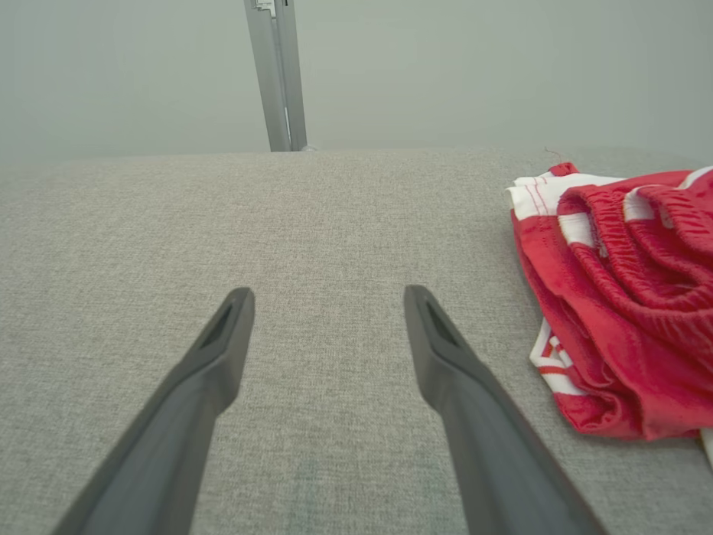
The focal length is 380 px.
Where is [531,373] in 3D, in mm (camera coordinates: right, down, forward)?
(80, 49, 182)

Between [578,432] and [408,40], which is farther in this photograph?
[408,40]

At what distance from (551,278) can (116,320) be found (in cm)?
23.5

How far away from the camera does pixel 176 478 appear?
0.192ft

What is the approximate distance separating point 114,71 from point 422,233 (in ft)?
2.160

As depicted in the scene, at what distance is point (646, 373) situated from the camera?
0.153 meters

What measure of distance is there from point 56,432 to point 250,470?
3.71 inches

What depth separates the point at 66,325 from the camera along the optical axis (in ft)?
0.652

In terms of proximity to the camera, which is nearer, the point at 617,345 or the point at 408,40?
the point at 617,345

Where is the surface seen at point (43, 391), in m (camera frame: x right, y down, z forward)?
(-0.155, 0.062, 0.168)

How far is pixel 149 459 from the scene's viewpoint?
5.8 cm

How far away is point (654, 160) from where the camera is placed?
1.238 feet

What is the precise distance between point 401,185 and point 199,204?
166mm

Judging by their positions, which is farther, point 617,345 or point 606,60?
point 606,60

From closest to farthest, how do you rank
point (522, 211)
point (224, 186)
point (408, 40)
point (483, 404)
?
point (483, 404) → point (522, 211) → point (224, 186) → point (408, 40)

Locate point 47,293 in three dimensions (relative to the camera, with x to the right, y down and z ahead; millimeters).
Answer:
(-198, 17, 219)

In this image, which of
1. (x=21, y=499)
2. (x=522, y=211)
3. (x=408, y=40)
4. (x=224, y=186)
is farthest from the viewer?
(x=408, y=40)

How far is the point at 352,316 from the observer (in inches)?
8.07

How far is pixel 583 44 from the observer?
58.6 centimetres

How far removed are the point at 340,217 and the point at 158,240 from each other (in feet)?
0.434

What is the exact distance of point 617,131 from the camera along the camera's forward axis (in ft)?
2.183

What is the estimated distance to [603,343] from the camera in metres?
0.157

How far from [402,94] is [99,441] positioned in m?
0.638
